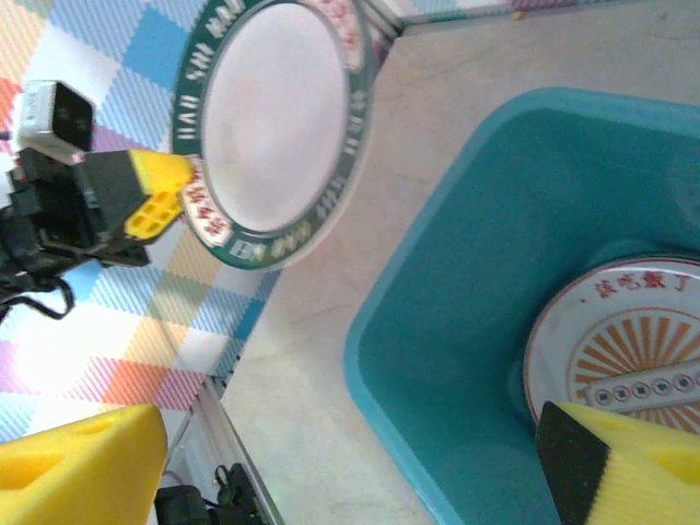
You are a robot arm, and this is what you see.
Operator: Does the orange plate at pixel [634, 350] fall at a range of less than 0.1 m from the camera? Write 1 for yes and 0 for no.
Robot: 0
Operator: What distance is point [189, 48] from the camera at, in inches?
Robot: 11.5 in.
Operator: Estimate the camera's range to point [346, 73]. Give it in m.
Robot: 0.220 m.
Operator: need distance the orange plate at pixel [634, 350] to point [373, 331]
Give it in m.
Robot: 0.194 m.
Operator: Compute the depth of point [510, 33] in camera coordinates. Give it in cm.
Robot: 53.5 cm.
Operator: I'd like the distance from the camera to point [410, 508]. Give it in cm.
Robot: 42.5 cm.
